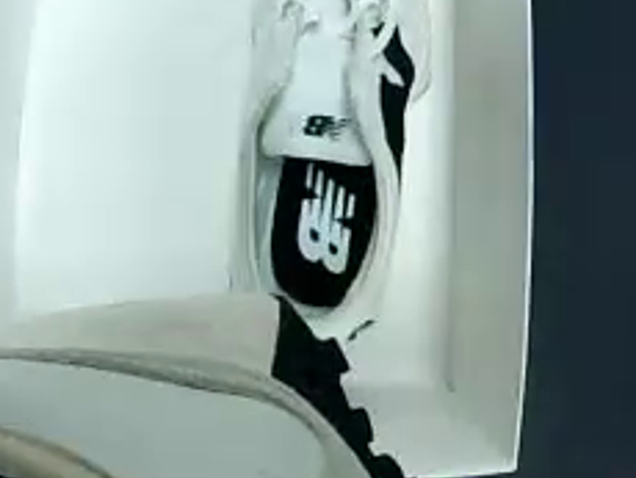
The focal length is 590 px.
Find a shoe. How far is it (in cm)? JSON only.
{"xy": [344, 29], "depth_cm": 28.4}
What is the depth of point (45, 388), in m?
0.074
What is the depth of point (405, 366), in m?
0.376
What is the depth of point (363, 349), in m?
0.373
